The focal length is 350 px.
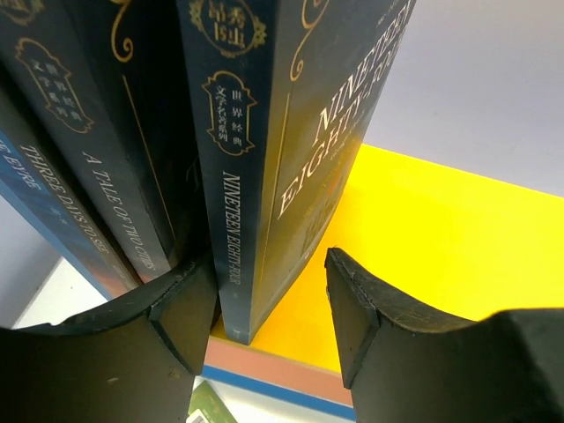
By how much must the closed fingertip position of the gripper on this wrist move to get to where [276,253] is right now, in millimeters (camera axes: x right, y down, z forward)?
(3, -2, -15)

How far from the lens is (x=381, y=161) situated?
0.315 m

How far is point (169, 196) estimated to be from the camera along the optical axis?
3.63 inches

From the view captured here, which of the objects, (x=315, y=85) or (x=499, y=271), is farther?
(x=499, y=271)

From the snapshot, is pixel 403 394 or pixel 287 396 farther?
pixel 287 396

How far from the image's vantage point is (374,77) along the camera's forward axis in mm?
141

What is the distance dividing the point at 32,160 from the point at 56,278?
495 millimetres

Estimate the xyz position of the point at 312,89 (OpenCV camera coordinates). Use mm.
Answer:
(6, -29, 78)

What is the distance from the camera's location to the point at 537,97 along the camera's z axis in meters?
0.408

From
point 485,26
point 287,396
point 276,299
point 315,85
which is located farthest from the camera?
point 287,396

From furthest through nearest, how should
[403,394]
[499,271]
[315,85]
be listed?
[499,271]
[315,85]
[403,394]

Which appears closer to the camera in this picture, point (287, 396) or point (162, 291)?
point (162, 291)

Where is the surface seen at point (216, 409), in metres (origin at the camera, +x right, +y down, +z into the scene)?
(-0.083, 0.235, 0.417)

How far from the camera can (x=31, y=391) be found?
0.044 metres

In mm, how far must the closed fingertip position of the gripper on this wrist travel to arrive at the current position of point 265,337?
92

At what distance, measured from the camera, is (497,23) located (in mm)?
357

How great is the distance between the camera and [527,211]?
0.986ft

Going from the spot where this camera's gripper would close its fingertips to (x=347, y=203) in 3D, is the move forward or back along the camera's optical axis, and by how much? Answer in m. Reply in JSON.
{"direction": "forward", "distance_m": 0.138}

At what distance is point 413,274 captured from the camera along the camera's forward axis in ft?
0.848

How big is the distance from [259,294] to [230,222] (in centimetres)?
6.4

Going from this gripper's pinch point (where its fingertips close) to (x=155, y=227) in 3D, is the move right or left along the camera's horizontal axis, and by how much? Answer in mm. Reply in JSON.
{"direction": "left", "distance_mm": 30}

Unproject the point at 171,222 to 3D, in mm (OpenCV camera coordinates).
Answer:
(-33, 2, 101)

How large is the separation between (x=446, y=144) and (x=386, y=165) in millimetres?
237

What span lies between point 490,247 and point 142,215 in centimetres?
27.8

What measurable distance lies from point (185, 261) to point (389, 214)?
205 mm

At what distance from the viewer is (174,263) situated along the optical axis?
0.388ft

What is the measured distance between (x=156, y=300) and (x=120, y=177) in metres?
0.033
